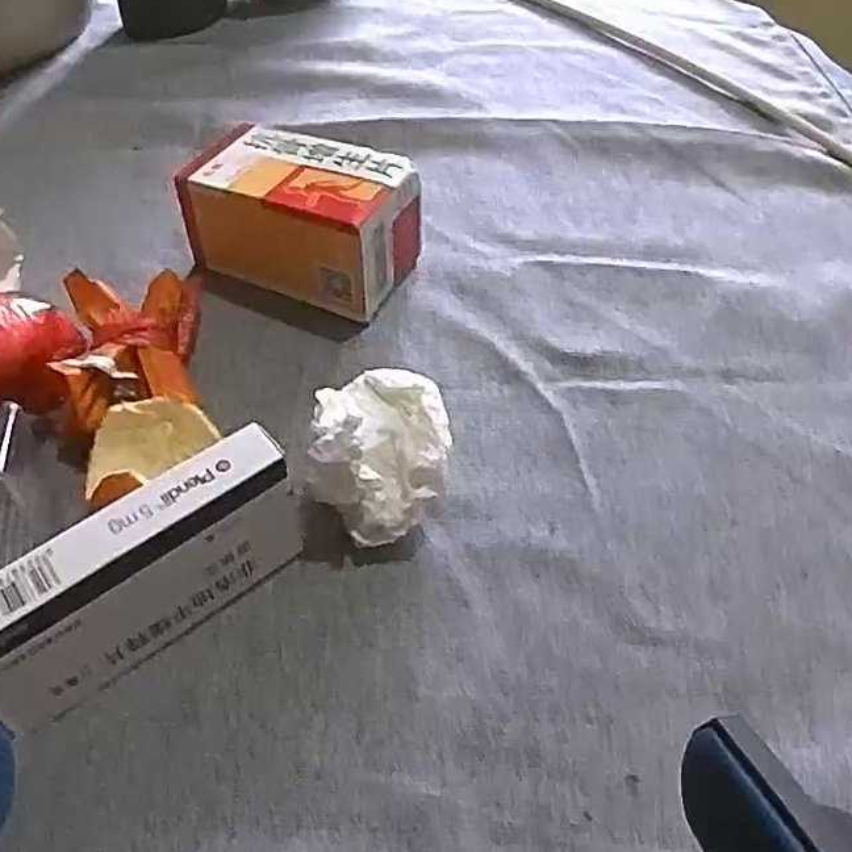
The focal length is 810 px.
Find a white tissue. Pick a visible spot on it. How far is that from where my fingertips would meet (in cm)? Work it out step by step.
Where the fingertips would meet: at (349, 704), depth ≈ 12.9 cm
White tissue: at (376, 439), depth ≈ 23.3 cm
Forward = object depth - fingertip depth = 23.3 - 12.9 = 10.4 cm
Right of the fingertips ≈ 0.9 cm
Down from the fingertips ≈ -4.8 cm
Total distance = sqrt(forward^2 + right^2 + down^2) = sqrt(10.4^2 + 0.9^2 + (-4.8)^2) = 11.5 cm
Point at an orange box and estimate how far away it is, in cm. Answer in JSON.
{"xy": [317, 220], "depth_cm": 27.0}
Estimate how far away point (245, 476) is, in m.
0.207
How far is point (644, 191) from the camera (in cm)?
34.5
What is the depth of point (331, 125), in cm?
38.0
